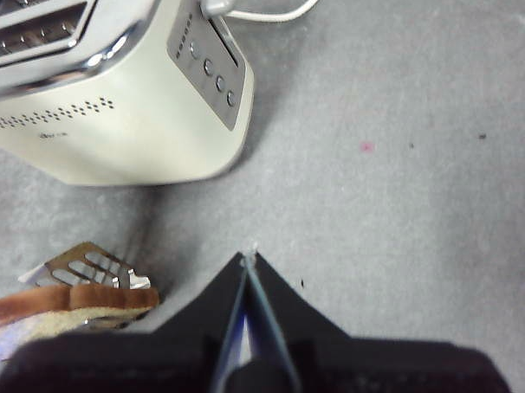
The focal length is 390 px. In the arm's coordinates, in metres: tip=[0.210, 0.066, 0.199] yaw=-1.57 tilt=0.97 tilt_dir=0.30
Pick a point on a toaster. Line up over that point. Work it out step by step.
Toaster: pixel (106, 80)
Spot straight below the gripper: (355, 344)
Offset right in the picture ≈ -0.114 m
Offset up in the picture ≈ 0.143 m
Picture right, in the arm's axes = (cos(yaw), sin(yaw)) = (cos(-1.57), sin(-1.57)) = (0.001, -1.000)
Picture up, in the arm's axes = (-sin(yaw), cos(yaw)) = (1.000, 0.001)
Move = offset right × picture right + offset up × picture up = -0.114 × (0.001, -1.000) + 0.143 × (1.000, 0.001) = (0.143, 0.114) m
Goal = tip + move = (0.210, 0.066) + (0.143, 0.114) = (0.353, 0.180) m
Distance to move = √(0.143² + 0.114²) = 0.183 m
Already lined up (within 0.02 m)? 0.183 ≥ 0.02, so no
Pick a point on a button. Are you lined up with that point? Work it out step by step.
Button: pixel (219, 81)
Spot straight below the gripper: (355, 344)
Offset right in the picture ≈ -0.074 m
Offset up in the picture ≈ 0.201 m
Picture right, in the arm's axes = (cos(yaw), sin(yaw)) = (cos(-1.57), sin(-1.57)) = (0.001, -1.000)
Picture up, in the arm's axes = (-sin(yaw), cos(yaw)) = (1.000, 0.001)
Move = offset right × picture right + offset up × picture up = -0.074 × (0.001, -1.000) + 0.201 × (1.000, 0.001) = (0.201, 0.074) m
Goal = tip + move = (0.210, 0.066) + (0.201, 0.074) = (0.411, 0.140) m
Distance to move = √(0.201² + 0.074²) = 0.214 m
Lined up (within 0.02 m)? 0.214 ≥ 0.02, so no
